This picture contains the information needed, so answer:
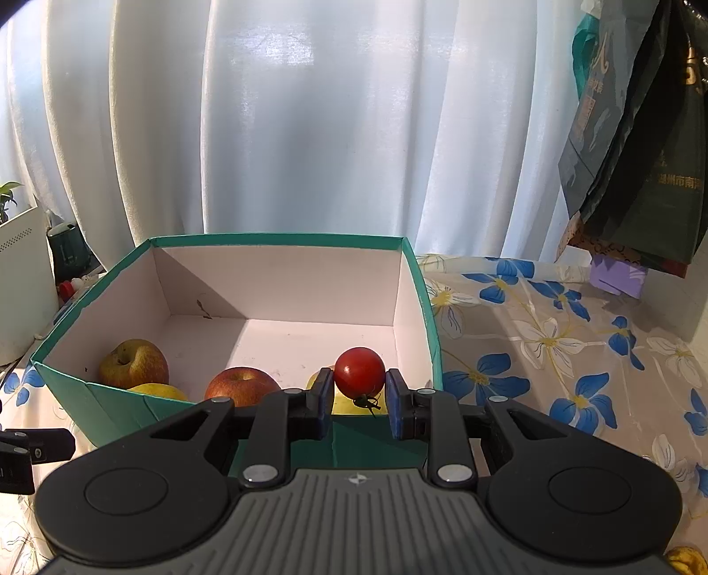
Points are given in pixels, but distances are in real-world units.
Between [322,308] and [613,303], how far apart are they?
18.06 inches

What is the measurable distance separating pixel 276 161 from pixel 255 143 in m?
0.041

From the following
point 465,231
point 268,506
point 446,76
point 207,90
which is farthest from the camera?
point 465,231

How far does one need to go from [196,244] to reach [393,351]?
0.236m

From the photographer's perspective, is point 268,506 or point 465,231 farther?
point 465,231

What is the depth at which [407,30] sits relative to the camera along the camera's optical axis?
1.097 ft

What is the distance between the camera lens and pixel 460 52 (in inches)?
13.72

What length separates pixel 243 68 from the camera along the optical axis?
1.114 feet

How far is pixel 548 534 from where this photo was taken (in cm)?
3.5

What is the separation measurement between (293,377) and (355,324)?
10.0 centimetres

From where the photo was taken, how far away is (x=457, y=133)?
42.0 centimetres

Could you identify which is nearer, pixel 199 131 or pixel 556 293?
pixel 199 131

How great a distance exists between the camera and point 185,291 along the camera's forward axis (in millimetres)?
350

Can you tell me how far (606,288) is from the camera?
0.342 metres

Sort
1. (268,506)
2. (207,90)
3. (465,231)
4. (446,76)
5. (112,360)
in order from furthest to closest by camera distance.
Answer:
1. (465,231)
2. (446,76)
3. (207,90)
4. (112,360)
5. (268,506)

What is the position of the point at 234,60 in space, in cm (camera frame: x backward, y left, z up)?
(-32.9, 16.2, 31.1)

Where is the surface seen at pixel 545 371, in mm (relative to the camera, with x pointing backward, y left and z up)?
(-309, -202, -80)

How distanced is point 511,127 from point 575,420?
1.293 ft

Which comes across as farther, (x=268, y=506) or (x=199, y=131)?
(x=199, y=131)

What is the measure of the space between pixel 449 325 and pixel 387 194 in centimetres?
22.8

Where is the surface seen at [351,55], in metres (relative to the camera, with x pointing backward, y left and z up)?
(-0.356, 0.009, 0.325)

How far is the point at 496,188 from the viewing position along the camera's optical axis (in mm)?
460

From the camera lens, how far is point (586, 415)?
0.246 meters
